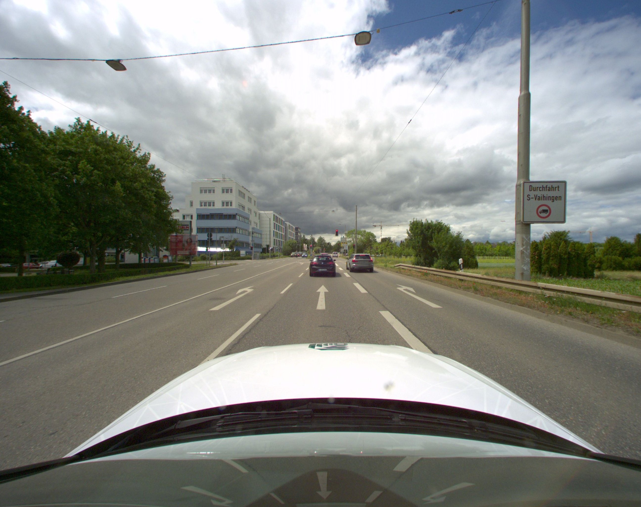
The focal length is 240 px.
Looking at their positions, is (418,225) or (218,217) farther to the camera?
(218,217)

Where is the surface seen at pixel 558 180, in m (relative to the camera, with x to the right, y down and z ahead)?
(6.99, -2.11, 7.19)

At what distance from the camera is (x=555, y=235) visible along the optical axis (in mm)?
34278

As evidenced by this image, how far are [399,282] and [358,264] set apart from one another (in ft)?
20.0

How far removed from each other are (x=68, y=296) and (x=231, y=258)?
155 feet

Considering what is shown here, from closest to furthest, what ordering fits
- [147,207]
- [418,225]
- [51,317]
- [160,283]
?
[51,317]
[160,283]
[418,225]
[147,207]

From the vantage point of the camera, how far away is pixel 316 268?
15.1 metres

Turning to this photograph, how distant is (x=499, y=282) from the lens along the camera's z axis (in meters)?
7.82

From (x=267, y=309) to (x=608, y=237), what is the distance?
165 ft

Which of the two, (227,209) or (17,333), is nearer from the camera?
(17,333)

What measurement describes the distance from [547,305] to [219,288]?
11.2 metres

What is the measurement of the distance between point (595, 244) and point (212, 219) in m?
72.6

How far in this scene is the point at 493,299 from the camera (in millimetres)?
6928

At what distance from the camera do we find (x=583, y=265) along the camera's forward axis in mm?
25640

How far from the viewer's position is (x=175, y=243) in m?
35.5

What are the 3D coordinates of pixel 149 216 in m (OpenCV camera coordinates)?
(-15.97, -3.15, 21.87)

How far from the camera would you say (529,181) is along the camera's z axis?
7.24m

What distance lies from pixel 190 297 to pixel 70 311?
302 cm

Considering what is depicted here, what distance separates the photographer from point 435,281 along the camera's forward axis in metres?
10.8

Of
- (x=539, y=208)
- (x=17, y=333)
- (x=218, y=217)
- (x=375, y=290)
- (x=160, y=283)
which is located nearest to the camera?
(x=17, y=333)

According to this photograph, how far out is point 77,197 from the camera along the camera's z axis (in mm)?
18116

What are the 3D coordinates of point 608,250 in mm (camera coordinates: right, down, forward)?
(39675, -152, 33539)

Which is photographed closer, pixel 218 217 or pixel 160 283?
pixel 160 283
